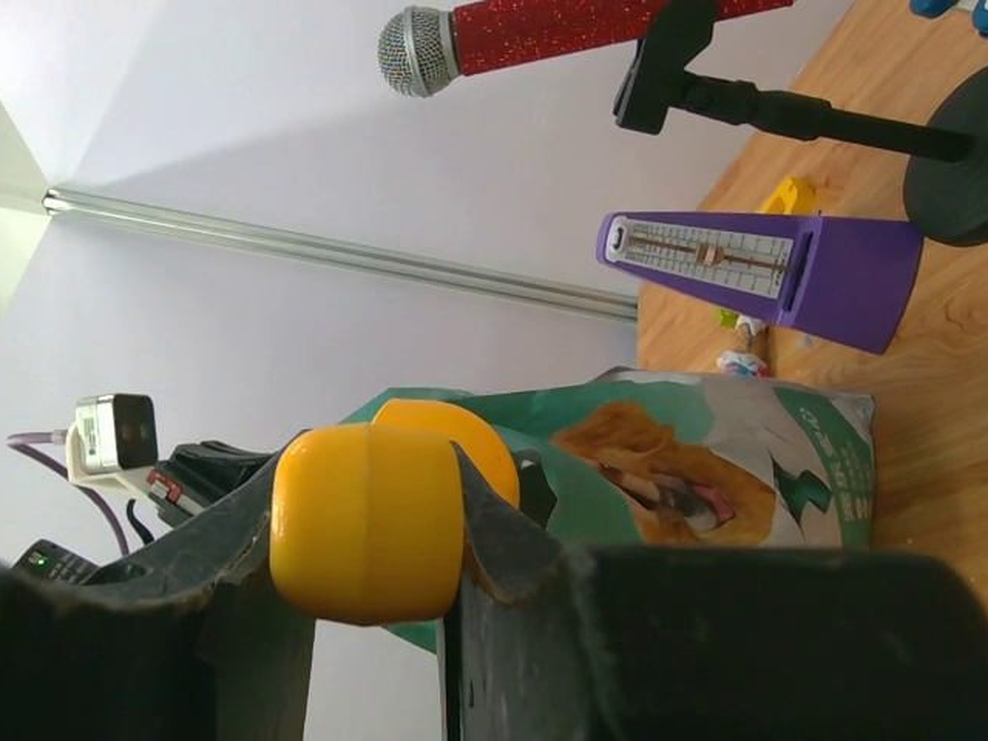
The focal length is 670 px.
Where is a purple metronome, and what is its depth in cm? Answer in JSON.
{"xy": [814, 274], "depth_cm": 45.3}
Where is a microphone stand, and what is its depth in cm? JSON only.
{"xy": [987, 165], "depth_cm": 37.9}
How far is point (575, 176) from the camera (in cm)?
83.2
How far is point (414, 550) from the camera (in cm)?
8.7
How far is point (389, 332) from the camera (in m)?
1.016
